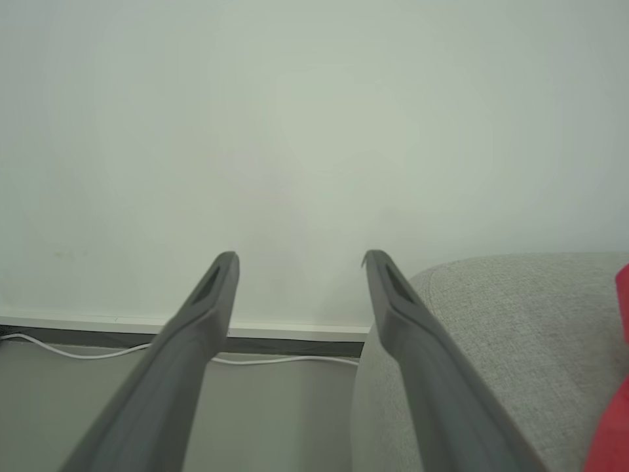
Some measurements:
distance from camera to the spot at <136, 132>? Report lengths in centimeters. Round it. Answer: It's roughly 35 centimeters from the lens.
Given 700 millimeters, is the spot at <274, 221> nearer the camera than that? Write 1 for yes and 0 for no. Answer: 1
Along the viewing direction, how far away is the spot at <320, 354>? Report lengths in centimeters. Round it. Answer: About 53 centimeters from the camera.
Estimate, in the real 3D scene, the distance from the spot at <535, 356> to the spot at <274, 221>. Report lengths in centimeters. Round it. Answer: About 30 centimeters.
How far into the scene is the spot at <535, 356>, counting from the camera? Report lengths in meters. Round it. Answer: 0.18 meters.
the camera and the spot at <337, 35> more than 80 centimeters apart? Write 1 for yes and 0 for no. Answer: 0
